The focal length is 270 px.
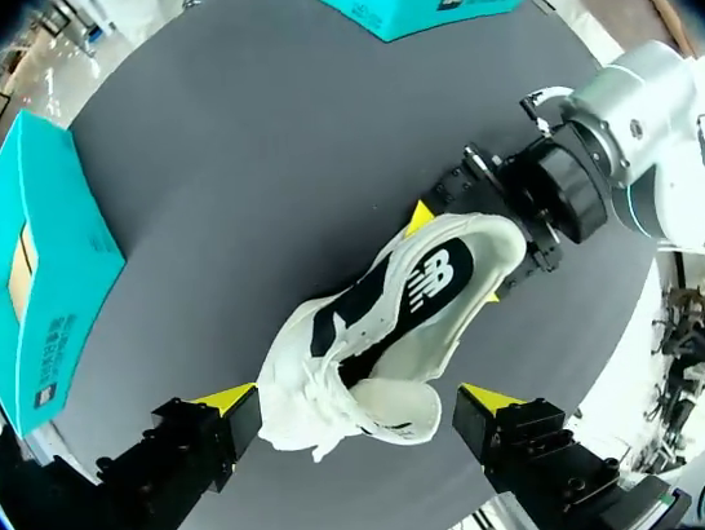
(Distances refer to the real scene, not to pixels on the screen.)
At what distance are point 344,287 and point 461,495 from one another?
390 mm

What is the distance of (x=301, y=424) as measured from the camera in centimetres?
19.7

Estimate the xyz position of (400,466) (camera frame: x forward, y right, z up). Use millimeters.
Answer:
(281, 62, -260)

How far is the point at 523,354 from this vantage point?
0.297 m

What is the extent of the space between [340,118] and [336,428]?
298mm

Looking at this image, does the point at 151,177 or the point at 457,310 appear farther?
the point at 151,177

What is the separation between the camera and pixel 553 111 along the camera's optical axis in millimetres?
161

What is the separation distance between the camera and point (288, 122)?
26.2 centimetres

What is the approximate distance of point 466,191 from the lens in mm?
217

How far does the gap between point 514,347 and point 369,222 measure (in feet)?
0.790

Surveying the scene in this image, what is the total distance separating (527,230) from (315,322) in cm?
19.9

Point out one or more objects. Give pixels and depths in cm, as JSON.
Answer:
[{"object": "dark insole", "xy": [421, 308], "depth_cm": 24.1}]

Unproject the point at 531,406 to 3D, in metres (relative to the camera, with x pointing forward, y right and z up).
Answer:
(0.063, 0.056, -0.043)

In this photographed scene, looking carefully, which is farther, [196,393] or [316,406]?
[196,393]

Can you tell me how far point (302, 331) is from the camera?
23.0cm

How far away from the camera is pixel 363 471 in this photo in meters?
0.276

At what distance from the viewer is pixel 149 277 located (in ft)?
0.811

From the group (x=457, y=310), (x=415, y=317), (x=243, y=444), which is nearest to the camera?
(x=243, y=444)
